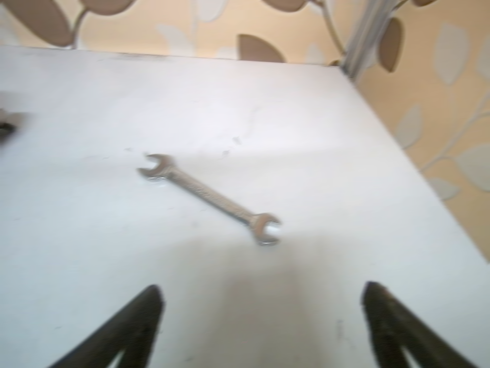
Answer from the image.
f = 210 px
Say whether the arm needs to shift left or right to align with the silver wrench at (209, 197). left
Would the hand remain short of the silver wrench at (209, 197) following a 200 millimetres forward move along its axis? no
